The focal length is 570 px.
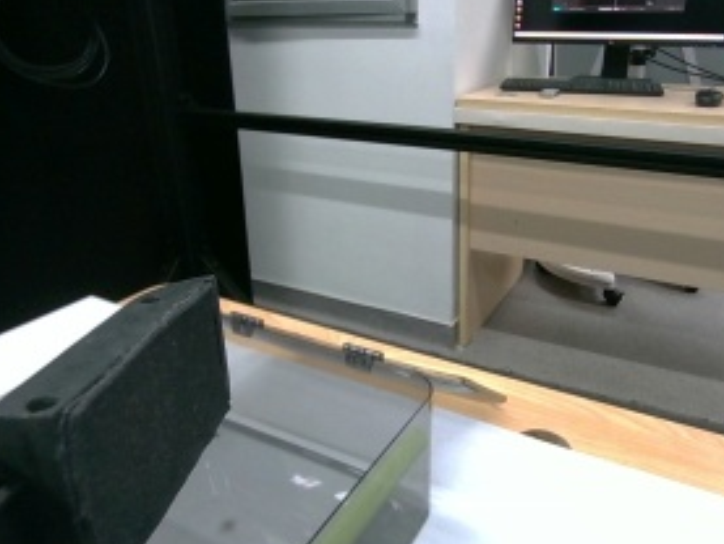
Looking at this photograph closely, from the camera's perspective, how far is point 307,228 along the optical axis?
1.847 meters

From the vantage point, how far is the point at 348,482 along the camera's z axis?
40.9 cm

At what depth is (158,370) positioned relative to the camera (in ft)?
0.259

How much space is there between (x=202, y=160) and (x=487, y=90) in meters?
0.800

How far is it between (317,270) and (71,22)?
3.029 ft

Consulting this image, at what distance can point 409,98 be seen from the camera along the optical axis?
1.453 meters

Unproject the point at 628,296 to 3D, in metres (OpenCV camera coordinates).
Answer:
(0.959, 0.090, 1.934)

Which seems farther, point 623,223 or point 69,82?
point 69,82

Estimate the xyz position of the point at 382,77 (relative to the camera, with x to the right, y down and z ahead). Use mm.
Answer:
(58, -508, 1473)

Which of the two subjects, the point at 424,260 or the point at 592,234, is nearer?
the point at 592,234

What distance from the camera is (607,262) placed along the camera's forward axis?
138.4cm

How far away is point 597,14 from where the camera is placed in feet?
4.916

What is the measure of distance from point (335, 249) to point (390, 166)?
355 mm

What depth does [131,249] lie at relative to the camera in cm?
167.7

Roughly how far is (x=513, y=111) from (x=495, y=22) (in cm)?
37.8

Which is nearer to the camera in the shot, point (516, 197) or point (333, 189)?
point (516, 197)

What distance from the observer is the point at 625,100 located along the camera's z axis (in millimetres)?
1312
